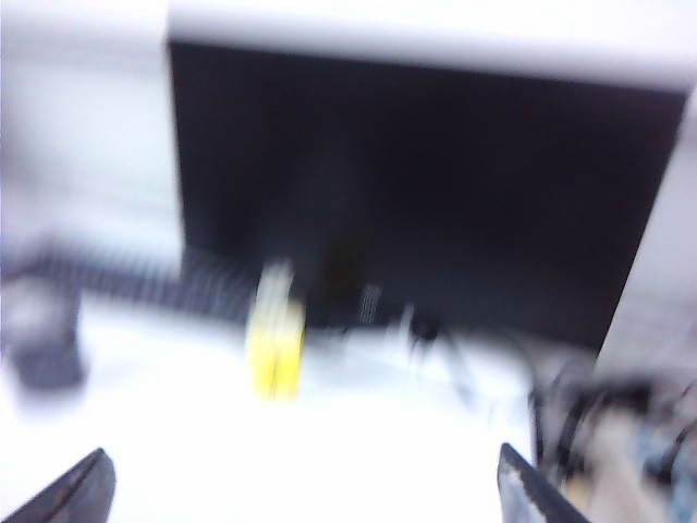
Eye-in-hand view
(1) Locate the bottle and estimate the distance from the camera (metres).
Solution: (277,331), 0.518 m
